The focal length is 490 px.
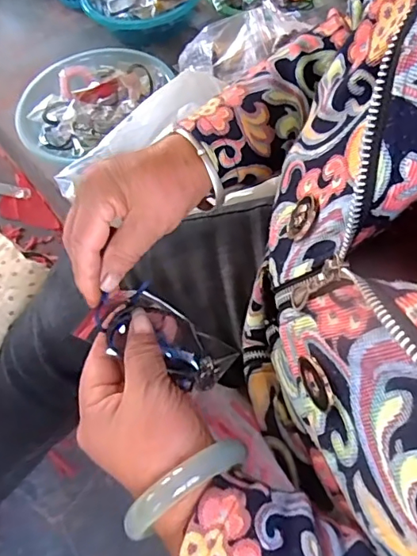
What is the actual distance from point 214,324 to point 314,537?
0.240 meters

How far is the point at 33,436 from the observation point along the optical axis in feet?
1.895

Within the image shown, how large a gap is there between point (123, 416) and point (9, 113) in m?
0.686

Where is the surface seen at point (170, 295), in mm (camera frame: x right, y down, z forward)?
(-35, 10, 474)

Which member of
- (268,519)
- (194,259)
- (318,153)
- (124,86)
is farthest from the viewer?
(124,86)

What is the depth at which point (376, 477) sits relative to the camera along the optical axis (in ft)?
0.694

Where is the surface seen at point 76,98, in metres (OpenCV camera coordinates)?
(-0.202, -0.277, 0.723)

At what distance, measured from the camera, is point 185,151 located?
1.039ft

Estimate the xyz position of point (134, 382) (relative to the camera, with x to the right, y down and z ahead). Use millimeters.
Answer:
(-43, 57, 314)

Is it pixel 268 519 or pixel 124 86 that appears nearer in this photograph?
pixel 268 519

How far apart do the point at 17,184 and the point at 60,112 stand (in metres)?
0.299

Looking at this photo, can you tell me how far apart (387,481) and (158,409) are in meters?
0.134

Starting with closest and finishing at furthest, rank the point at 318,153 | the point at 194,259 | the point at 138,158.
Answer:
the point at 318,153 < the point at 138,158 < the point at 194,259

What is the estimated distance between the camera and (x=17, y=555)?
72.4cm

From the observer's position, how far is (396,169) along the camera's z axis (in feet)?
0.527

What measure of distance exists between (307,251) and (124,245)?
5.41 inches

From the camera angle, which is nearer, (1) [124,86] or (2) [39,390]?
(2) [39,390]

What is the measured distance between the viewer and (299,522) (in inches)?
10.94

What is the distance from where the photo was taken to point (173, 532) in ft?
0.942

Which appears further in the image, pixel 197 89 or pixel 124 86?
pixel 124 86

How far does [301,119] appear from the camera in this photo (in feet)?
1.108

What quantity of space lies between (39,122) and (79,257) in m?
0.499

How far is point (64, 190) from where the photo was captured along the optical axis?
63.7 centimetres
